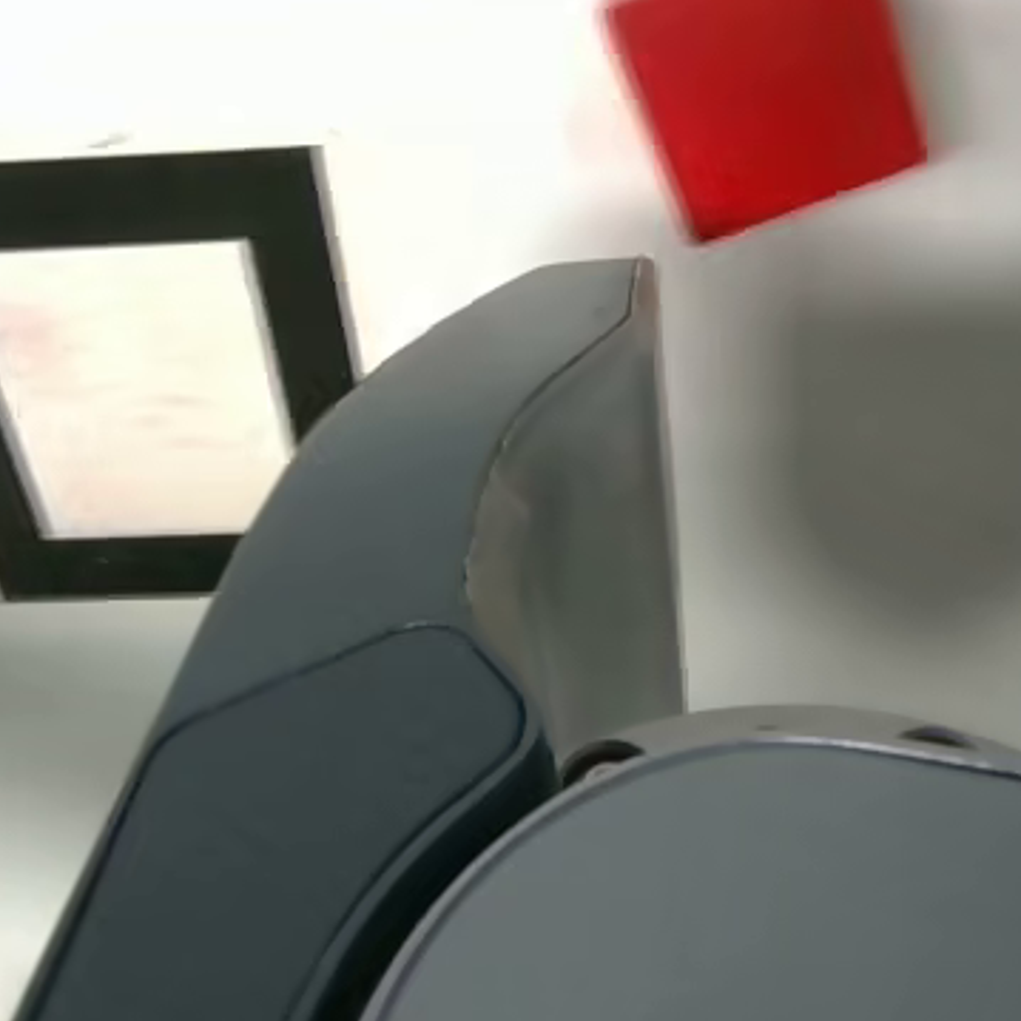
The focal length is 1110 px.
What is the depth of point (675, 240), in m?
0.218
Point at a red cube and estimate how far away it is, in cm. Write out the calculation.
Pixel: (757, 46)
Opposite edges: (641, 110), (892, 17)
Span in pixels = √((892 − 641)² + (110 − 17)²) = 268 px
Physical span ≈ 3.9 cm
Distance = focal length × physical span ÷ span in pixels = 1110 × 3.9 ÷ 268 = 16.2 cm
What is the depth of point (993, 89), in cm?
20.3
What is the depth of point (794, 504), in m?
0.246
